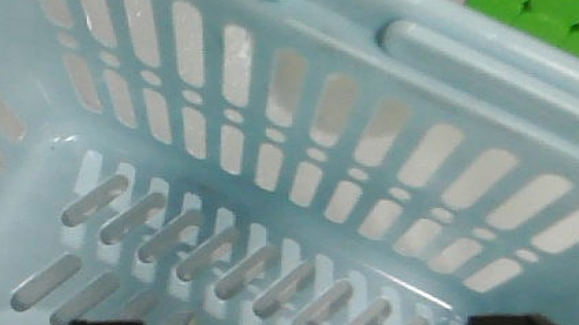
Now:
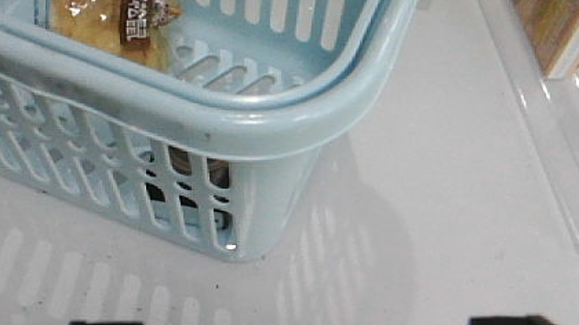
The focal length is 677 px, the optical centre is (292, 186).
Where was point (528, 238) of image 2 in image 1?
out of view
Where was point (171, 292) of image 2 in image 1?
out of view
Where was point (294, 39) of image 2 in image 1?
[427, 268]
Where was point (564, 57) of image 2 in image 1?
out of view
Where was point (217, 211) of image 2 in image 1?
out of view
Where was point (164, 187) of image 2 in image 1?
out of view
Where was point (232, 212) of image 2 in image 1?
out of view
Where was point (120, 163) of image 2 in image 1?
out of view
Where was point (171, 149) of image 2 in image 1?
out of view
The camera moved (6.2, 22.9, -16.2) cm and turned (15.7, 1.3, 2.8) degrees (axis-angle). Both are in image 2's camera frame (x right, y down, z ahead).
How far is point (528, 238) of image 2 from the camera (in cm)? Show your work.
In image 1: out of view, so can't triangulate
Depth by eye: about 43.7 cm
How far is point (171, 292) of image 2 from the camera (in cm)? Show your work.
In image 1: out of view, so can't triangulate
Depth by eye: about 39.8 cm
